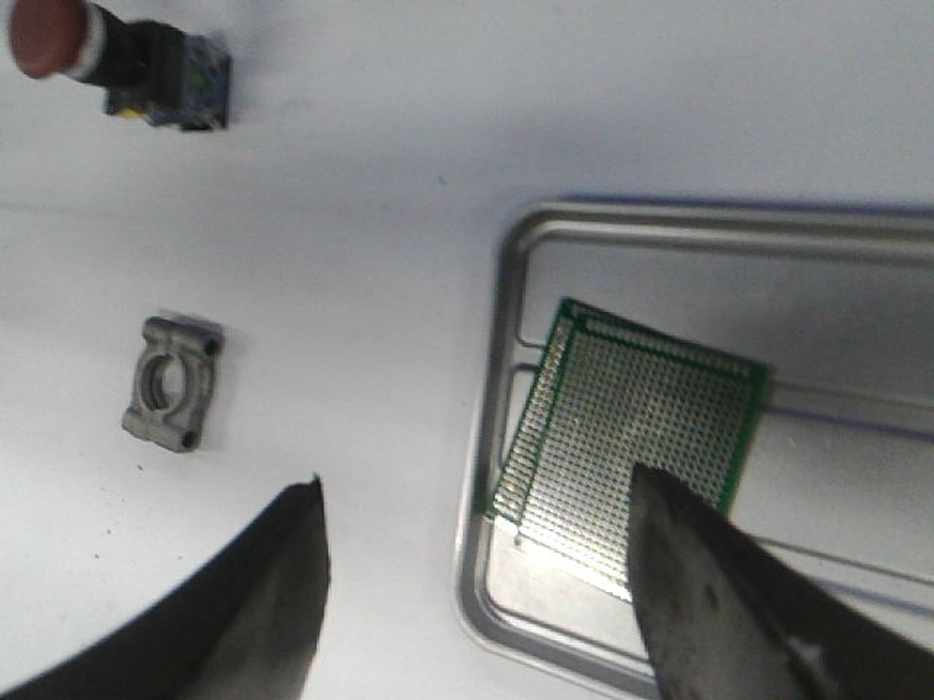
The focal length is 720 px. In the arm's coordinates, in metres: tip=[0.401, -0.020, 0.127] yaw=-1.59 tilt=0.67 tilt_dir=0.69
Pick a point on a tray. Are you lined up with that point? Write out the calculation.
Tray: at (822, 295)
Spot straight below the gripper: (655, 479)
Error right in the picture ≈ 0.049 m
Error up in the picture ≈ 0.052 m
Picture right, in the arm's axes = (cos(yaw), sin(yaw)) = (cos(-1.59), sin(-1.59)) = (-0.019, -1.000)
Picture up, in the arm's axes = (-sin(yaw), cos(yaw)) = (1.000, -0.019)
Move = error right × picture right + error up × picture up = 0.049 × (-0.019, -1.000) + 0.052 × (1.000, -0.019) = (0.051, -0.050) m
Target = tip + move = (0.401, -0.020) + (0.051, -0.050) = (0.452, -0.070) m
Distance to move = √(0.051² + (-0.050)²) = 0.071 m
Lined up (within 0.02 m)? 0.071 ≥ 0.02, so no
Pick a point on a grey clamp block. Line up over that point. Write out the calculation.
Grey clamp block: at (164, 419)
Spot straight below the gripper: (655, 479)
Error right in the picture ≈ -0.206 m
Error up in the picture ≈ 0.023 m
Picture right, in the arm's axes = (cos(yaw), sin(yaw)) = (cos(-1.59), sin(-1.59)) = (-0.019, -1.000)
Picture up, in the arm's axes = (-sin(yaw), cos(yaw)) = (1.000, -0.019)
Move = error right × picture right + error up × picture up = -0.206 × (-0.019, -1.000) + 0.023 × (1.000, -0.019) = (0.027, 0.206) m
Target = tip + move = (0.401, -0.020) + (0.027, 0.206) = (0.428, 0.186) m
Distance to move = √(0.027² + 0.206²) = 0.208 m
Lined up before moving (within 0.02 m)? 0.208 ≥ 0.02, so no
